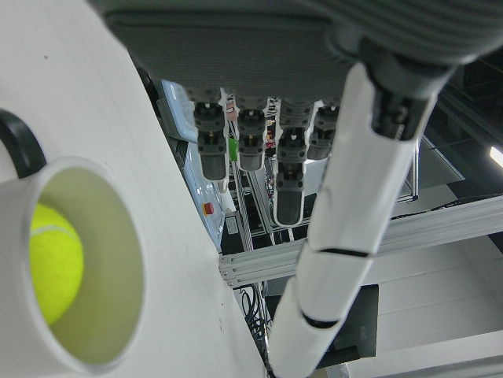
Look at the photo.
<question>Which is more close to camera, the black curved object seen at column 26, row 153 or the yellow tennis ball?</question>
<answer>The yellow tennis ball.</answer>
